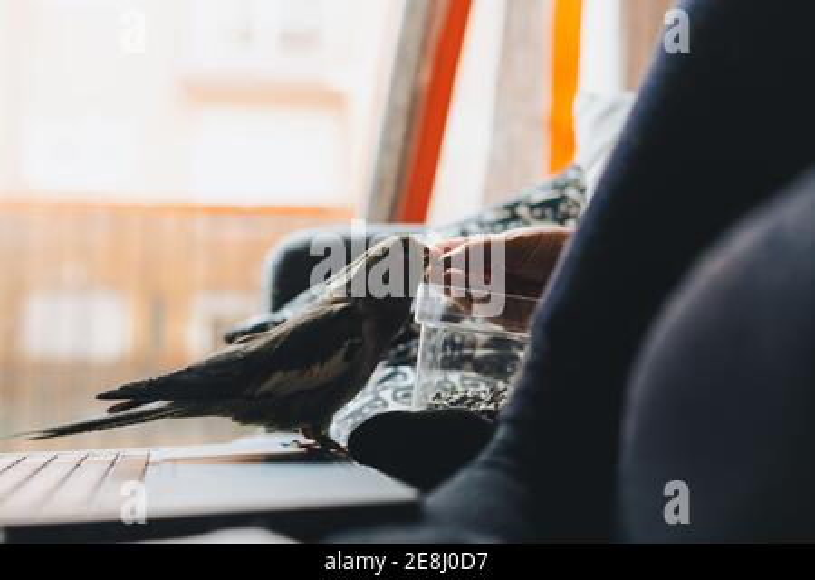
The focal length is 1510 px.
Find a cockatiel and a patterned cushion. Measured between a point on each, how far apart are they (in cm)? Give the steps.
Cockatiel: at (288, 356), depth ≈ 99.6 cm
Patterned cushion: at (488, 222), depth ≈ 151.2 cm
Difference in the image plane ≈ 19.5 cm
Depth difference = 151.2 - 99.6 = 51.6 cm
Total distance = √(difference in the image plane² + depth difference²) = √(19.5² + 51.6²) = 55.2 cm
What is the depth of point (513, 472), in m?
0.80
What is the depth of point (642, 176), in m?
0.79
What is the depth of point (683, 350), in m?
0.70
